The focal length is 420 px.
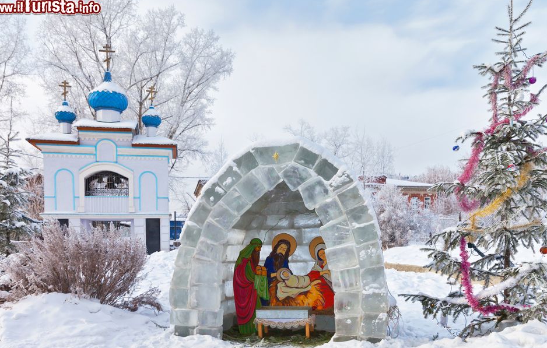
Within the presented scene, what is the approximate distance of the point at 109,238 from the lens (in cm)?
698

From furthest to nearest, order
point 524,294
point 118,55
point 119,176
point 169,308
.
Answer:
point 118,55 > point 119,176 > point 169,308 > point 524,294

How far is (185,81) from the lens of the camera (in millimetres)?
23849

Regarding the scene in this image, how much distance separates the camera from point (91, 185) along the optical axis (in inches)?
666

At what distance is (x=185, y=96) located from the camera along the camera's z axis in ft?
78.2

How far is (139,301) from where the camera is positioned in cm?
702

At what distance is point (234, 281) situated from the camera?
249 inches

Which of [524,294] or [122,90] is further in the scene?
[122,90]

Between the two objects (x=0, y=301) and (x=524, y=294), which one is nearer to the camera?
(x=524, y=294)

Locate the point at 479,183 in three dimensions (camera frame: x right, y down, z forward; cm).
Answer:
(267, 12, 540)

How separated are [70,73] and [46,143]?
752 cm

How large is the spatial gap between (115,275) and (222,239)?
2.28 metres

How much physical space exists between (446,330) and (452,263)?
1869 millimetres

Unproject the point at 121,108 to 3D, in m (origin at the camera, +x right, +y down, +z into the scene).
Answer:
(-6.37, -2.75, 17.39)

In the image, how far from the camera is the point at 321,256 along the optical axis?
6.81 meters

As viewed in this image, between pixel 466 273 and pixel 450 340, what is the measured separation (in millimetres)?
860

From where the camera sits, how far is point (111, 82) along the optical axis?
700 inches

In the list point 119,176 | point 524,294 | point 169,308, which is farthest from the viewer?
point 119,176

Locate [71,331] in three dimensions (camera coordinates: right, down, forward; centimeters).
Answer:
(-265, 206, 546)

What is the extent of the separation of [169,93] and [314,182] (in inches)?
801

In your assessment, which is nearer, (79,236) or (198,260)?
(198,260)

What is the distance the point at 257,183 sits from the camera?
5.56 metres

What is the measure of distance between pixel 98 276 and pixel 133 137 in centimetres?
1158
